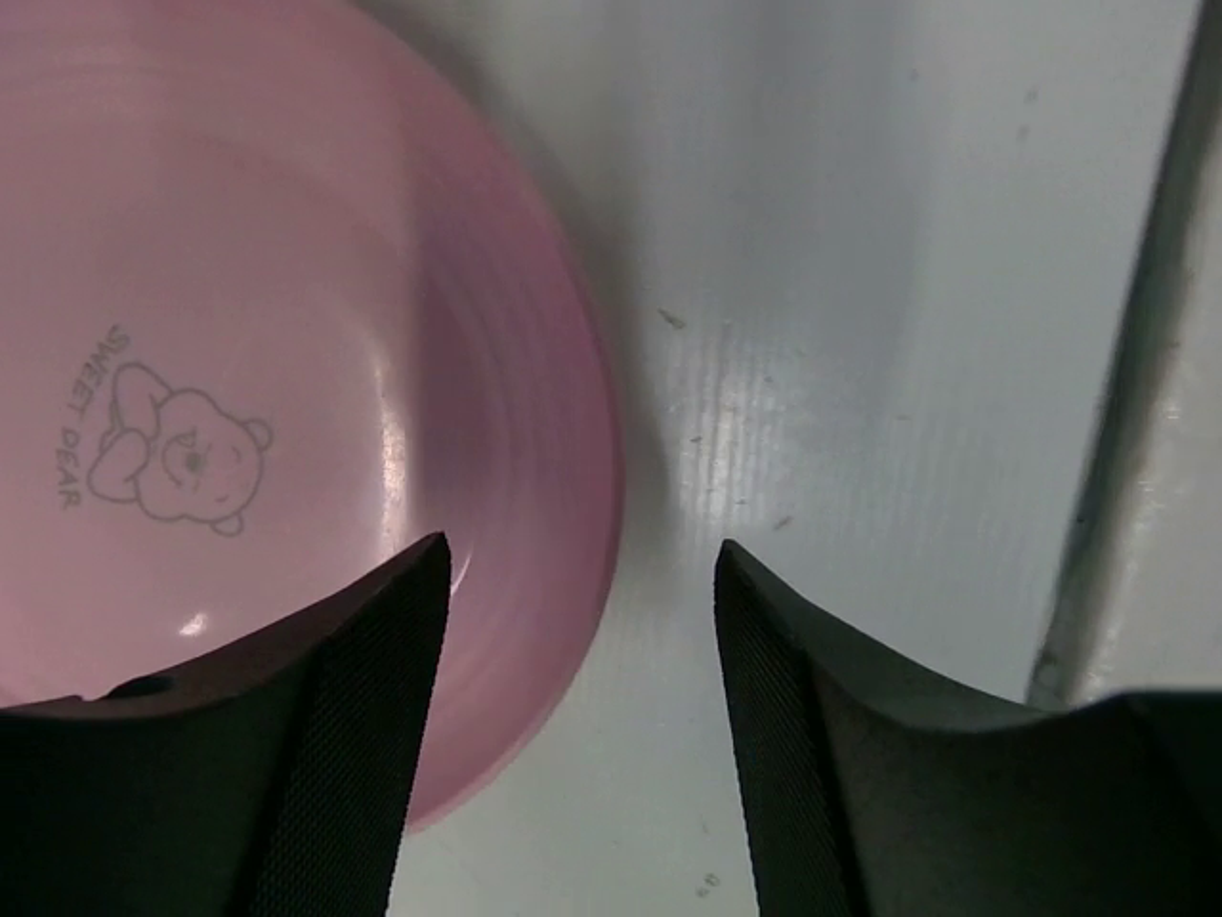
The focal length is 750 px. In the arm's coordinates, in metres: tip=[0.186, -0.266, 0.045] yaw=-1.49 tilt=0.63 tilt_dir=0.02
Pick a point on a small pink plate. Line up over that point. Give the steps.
Small pink plate: at (231, 344)
Spot straight below the gripper: (578, 505)
Error right in the picture ≈ -0.077 m
Error up in the picture ≈ 0.038 m
Picture right, in the arm's axes = (cos(yaw), sin(yaw)) = (cos(-1.49), sin(-1.49)) = (0.081, -0.997)
Picture up, in the arm's axes = (-sin(yaw), cos(yaw)) = (0.997, 0.081)
Move = error right × picture right + error up × picture up = -0.077 × (0.081, -0.997) + 0.038 × (0.997, 0.081) = (0.032, 0.080) m
Target = tip + move = (0.186, -0.266) + (0.032, 0.080) = (0.218, -0.186) m
Distance to move = √(0.032² + 0.080²) = 0.086 m
Lined up to begin with (within 0.02 m)? 0.086 ≥ 0.02, so no
